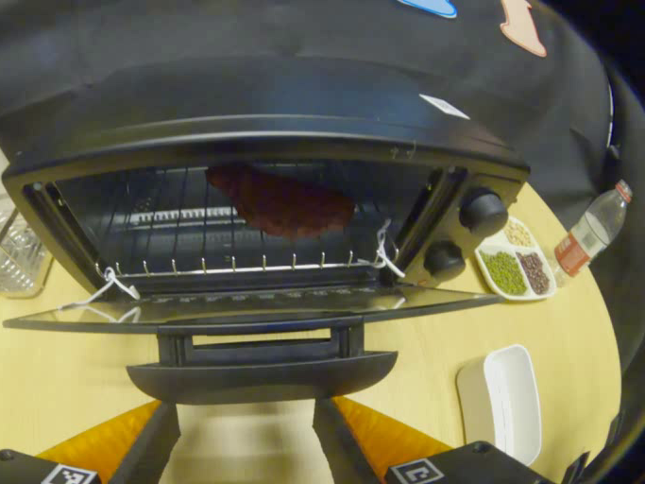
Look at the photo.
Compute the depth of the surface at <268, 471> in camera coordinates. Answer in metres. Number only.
0.152

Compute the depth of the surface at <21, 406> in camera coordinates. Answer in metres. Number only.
0.124

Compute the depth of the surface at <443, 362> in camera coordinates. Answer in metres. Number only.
0.240

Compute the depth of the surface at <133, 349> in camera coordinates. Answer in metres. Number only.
0.194

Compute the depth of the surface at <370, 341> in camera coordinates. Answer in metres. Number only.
0.241

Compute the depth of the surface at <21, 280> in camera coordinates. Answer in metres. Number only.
0.205

